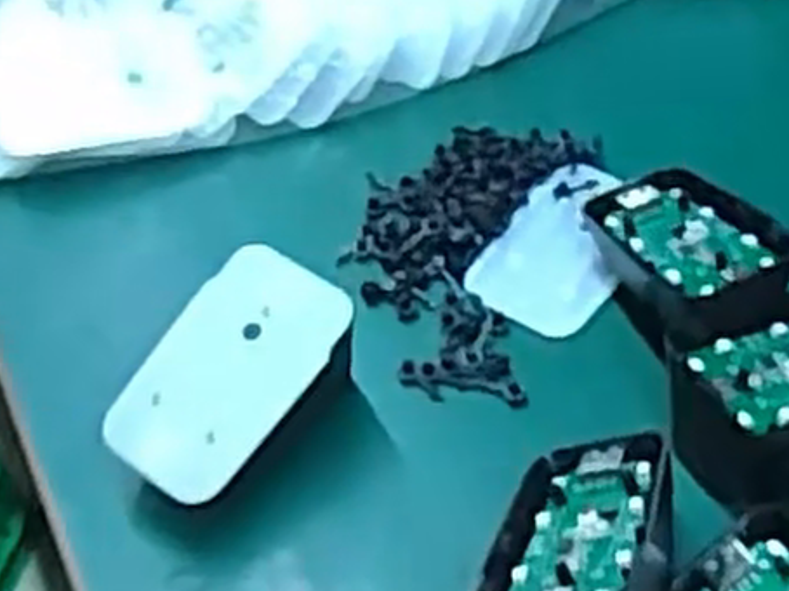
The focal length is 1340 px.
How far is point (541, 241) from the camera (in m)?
0.444
